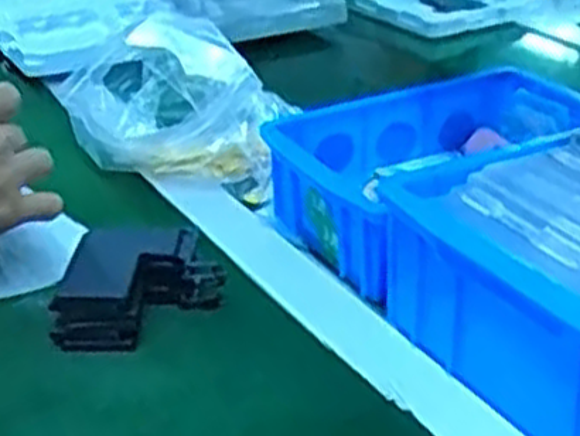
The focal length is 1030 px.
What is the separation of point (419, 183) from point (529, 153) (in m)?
0.069

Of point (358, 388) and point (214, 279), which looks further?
point (214, 279)

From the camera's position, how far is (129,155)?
0.713m

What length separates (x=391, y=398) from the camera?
482 millimetres

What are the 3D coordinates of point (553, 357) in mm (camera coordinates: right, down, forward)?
(108, 57, 426)

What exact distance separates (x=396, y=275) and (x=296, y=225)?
0.120 m

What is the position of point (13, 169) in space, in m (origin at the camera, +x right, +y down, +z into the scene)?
(-0.146, -0.026, 0.537)

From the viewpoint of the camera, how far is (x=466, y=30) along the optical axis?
1.059m

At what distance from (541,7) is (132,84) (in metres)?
0.511

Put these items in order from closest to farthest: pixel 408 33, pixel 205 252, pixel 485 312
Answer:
1. pixel 485 312
2. pixel 205 252
3. pixel 408 33

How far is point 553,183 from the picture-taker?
516 millimetres

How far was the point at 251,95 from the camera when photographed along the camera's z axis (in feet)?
2.302

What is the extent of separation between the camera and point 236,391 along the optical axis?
1.611 ft

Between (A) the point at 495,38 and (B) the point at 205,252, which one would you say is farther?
(A) the point at 495,38

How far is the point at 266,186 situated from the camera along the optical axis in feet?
2.259

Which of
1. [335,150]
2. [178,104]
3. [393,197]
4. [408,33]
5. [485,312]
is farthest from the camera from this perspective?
[408,33]

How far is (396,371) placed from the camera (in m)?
0.510

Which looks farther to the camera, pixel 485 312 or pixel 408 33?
pixel 408 33

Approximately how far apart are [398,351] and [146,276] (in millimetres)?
139

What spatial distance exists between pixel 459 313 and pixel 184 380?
0.136 m

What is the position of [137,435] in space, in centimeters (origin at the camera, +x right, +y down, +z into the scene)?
(-6.8, 9.8, 45.6)

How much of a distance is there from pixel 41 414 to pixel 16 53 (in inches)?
19.77

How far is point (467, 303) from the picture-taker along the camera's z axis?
0.478m
